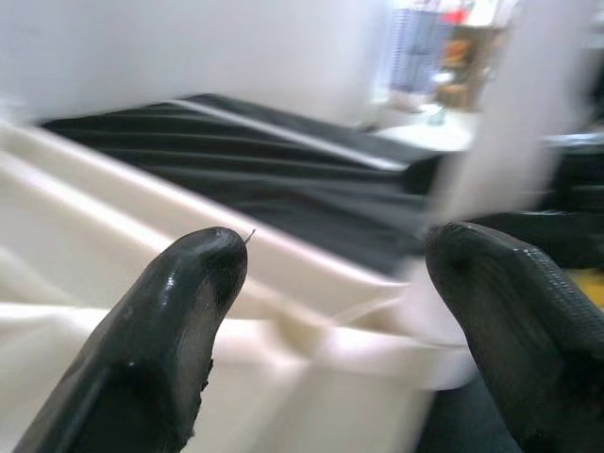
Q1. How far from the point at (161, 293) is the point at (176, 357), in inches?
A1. 0.4 inches

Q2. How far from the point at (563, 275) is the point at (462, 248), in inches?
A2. 0.8 inches

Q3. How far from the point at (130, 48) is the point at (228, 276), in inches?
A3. 35.4 inches

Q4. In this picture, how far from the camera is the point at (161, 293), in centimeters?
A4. 6.4 centimeters

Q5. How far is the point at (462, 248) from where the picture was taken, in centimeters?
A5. 8.5 centimeters

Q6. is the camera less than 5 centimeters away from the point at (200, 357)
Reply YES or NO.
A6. NO

